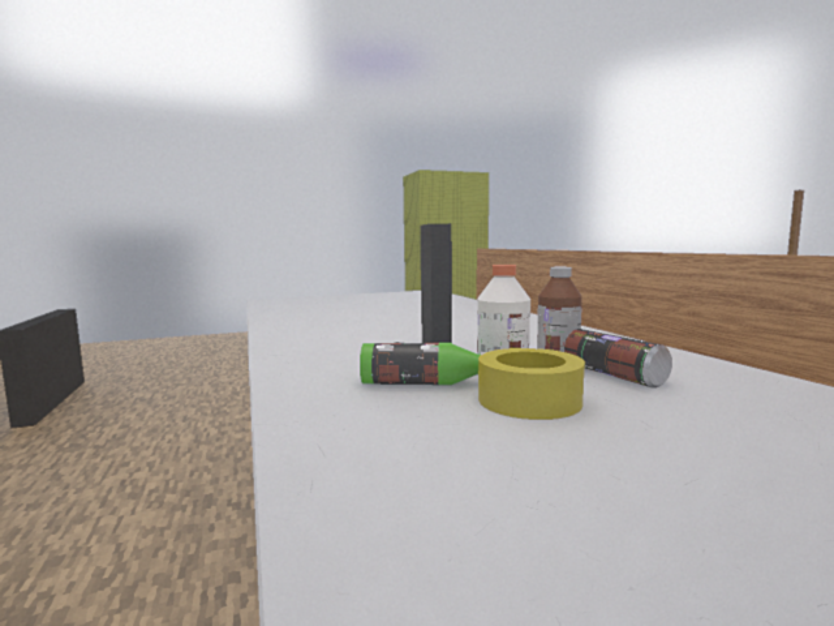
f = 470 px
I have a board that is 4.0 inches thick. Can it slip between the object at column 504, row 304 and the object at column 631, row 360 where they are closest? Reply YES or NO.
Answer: NO.
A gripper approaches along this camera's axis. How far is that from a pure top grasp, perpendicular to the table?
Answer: ~81°.
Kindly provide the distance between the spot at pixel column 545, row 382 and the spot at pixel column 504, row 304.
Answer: ~5.8 inches.
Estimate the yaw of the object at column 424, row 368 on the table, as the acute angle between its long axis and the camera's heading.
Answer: ~85°.
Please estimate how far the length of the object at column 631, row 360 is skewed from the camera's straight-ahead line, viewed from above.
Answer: ~28°.
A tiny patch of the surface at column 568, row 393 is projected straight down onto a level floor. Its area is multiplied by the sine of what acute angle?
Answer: ~0°.
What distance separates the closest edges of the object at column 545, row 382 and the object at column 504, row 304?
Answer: ~0.8 inches.
